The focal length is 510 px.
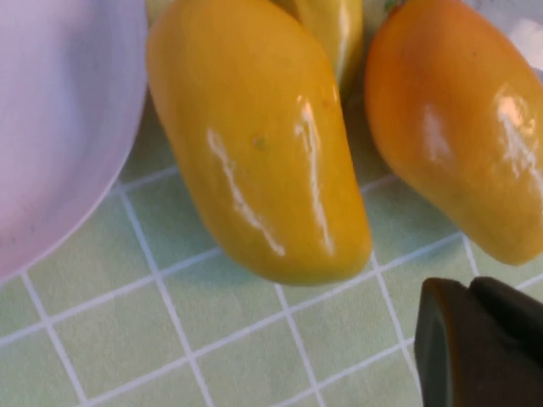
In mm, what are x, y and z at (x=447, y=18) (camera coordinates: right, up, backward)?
(67, 72, -193)

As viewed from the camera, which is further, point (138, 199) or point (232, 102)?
point (138, 199)

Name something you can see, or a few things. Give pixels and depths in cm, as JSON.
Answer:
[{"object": "yellow fruit", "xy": [255, 144], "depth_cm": 16.6}, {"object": "orange fruit", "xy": [458, 127], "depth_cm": 19.0}]

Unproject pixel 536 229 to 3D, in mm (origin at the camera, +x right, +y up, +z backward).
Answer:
(105, -7, -203)

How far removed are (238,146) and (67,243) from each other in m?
0.094

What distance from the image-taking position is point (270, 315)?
0.772 feet

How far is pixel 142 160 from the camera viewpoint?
0.217 metres

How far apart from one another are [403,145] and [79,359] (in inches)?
6.35

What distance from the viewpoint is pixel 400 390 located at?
25.2 cm

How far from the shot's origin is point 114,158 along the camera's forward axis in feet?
0.653

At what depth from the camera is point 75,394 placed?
22.0 cm

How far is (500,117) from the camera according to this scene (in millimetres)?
189

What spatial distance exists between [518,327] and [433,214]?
0.541 ft

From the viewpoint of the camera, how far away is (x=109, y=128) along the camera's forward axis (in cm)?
20.4

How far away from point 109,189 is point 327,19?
105 millimetres

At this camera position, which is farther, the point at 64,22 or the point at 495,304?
the point at 64,22

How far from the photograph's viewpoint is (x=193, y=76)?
0.167 meters

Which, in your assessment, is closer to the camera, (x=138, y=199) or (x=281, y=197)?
(x=281, y=197)
